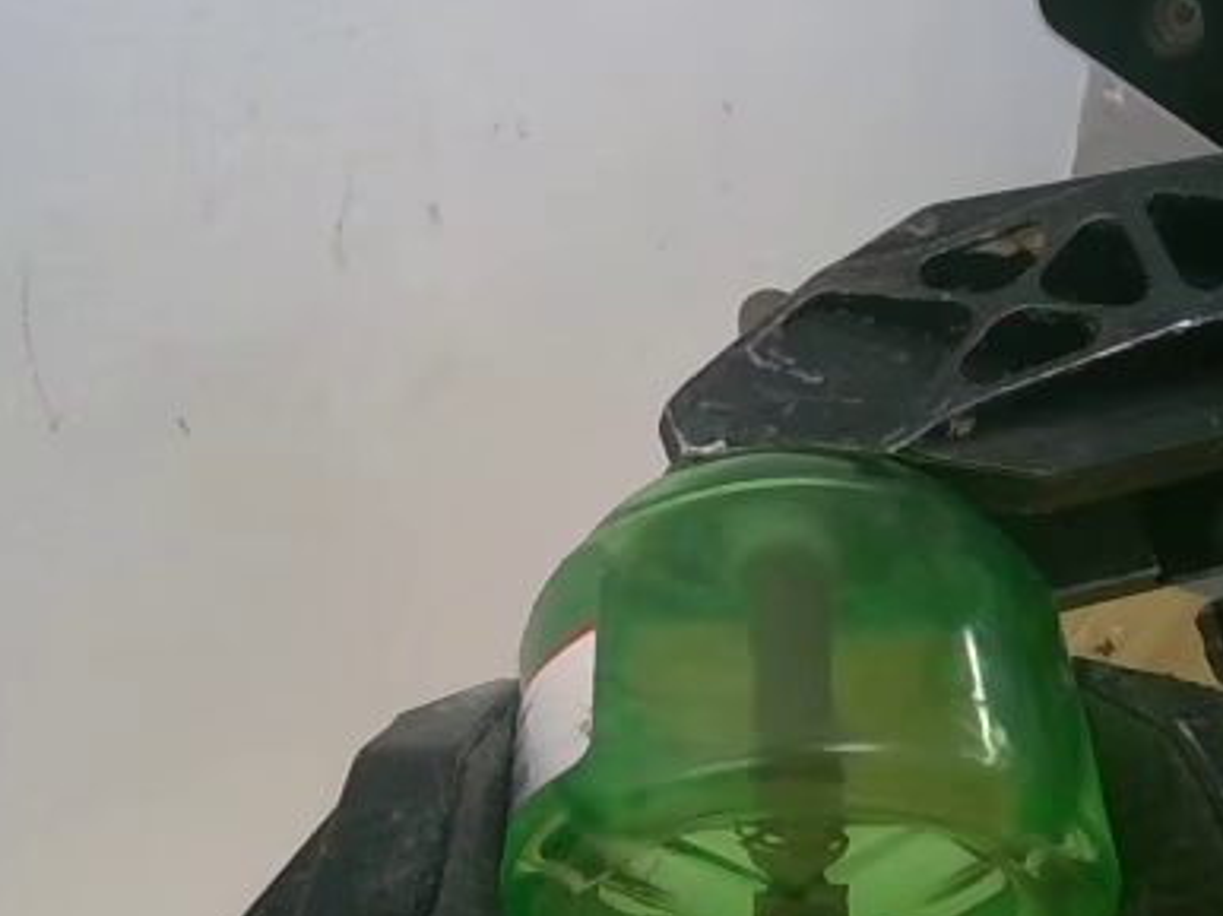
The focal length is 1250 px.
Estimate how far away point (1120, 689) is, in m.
0.085
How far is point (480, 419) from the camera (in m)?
0.330
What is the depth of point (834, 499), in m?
0.085
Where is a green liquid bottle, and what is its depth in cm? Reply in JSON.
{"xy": [806, 828], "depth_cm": 7.4}
